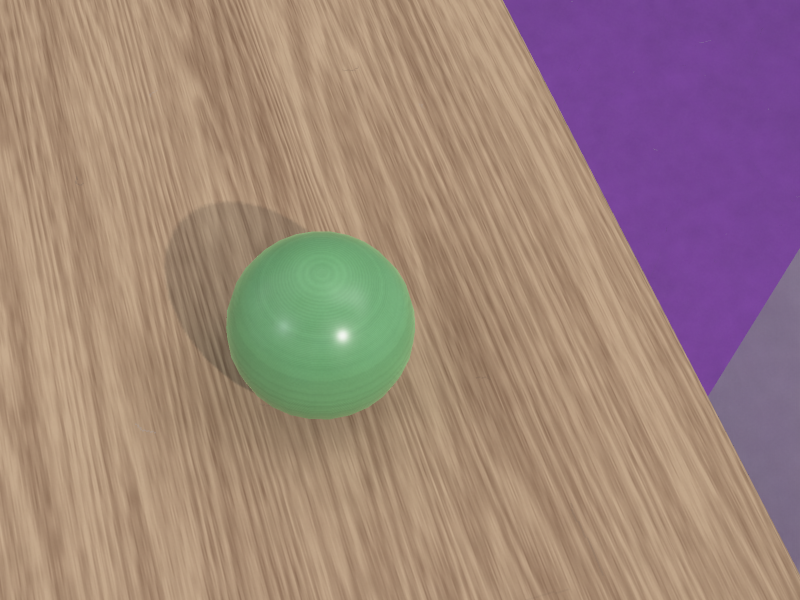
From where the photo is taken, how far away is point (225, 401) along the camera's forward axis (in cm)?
36.4

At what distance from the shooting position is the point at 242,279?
0.338 meters

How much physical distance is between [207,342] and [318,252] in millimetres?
66

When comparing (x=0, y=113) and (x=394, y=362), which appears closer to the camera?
(x=394, y=362)

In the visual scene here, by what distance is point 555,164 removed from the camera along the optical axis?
0.425 meters

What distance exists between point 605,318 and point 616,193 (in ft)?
3.182

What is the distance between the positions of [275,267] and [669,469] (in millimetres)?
139

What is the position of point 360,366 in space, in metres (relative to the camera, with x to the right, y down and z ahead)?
(-0.011, 0.019, 0.326)

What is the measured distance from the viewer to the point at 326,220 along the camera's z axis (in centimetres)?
40.5

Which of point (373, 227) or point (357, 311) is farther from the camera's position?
point (373, 227)

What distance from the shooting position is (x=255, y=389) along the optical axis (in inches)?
13.29

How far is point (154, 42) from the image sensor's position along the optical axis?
445mm

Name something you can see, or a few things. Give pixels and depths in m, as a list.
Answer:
- ball (320,325): 0.320 m

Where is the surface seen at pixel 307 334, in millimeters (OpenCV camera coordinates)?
(-26, 10, 320)

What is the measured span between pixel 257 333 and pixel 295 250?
0.026 m

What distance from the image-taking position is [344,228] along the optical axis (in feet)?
1.324

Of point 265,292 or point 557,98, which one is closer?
point 265,292

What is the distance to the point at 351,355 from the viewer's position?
1.060 feet
